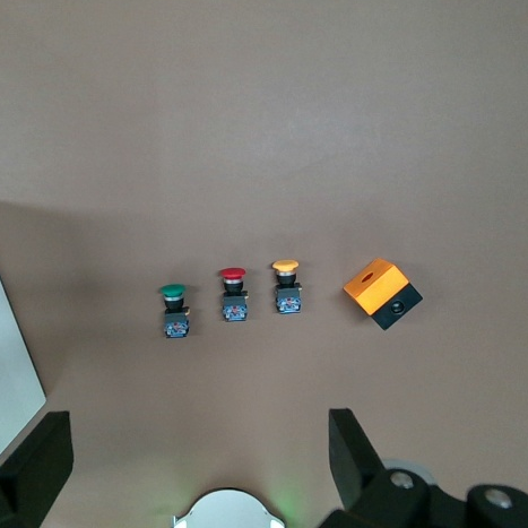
Operator: Turn the picture a full 360 degrees. Is the yellow button seen at (283,265) now to the right or left of the orange block seen at (380,279)?
Robot: left
Operator: From the camera's view, a person staring at the orange block seen at (380,279) hears 'look at the red-capped button seen at (230,273)'. Which way do they turn, left or right?
Robot: left
